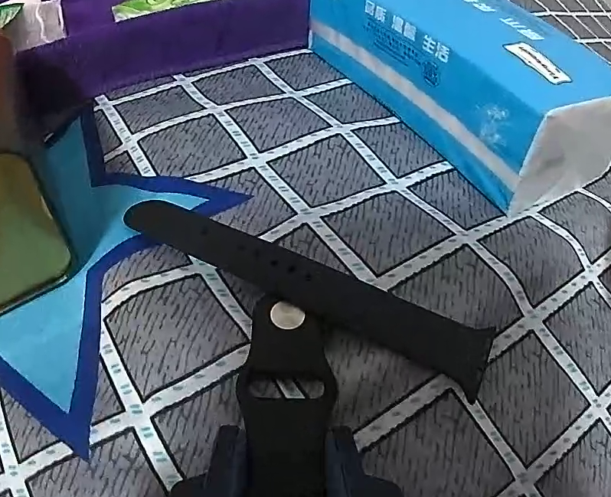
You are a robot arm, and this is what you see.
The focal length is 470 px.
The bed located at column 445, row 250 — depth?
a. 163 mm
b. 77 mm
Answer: a
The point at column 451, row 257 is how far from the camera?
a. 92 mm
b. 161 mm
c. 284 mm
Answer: b
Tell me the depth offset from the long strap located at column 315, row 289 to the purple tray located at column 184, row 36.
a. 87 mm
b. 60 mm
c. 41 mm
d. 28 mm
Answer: a
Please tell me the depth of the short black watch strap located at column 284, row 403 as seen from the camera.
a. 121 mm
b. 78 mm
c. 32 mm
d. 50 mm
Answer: a
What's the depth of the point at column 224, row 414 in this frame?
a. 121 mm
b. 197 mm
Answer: a
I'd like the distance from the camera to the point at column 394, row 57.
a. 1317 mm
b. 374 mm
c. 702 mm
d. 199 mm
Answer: d
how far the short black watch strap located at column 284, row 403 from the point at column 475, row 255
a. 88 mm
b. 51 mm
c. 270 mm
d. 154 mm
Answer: a
